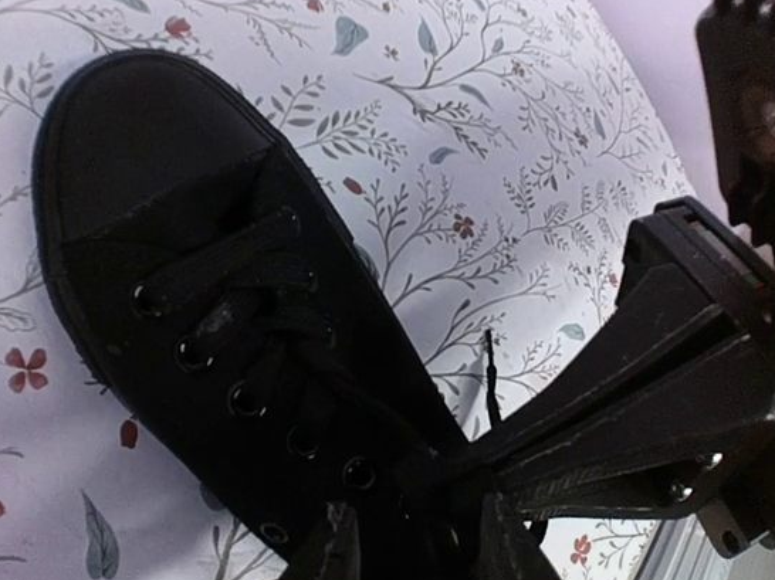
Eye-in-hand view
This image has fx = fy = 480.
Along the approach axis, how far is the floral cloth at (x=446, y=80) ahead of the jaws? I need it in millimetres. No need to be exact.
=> 225 mm
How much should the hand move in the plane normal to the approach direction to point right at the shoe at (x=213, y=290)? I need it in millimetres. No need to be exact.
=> 48 mm left and 39 mm up
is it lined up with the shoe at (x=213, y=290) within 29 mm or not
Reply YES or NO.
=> NO
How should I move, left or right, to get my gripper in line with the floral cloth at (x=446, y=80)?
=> Right
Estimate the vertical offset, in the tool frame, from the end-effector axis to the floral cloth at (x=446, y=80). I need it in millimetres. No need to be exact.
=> 76 mm up
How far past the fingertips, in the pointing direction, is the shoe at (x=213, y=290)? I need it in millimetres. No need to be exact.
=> 30 mm
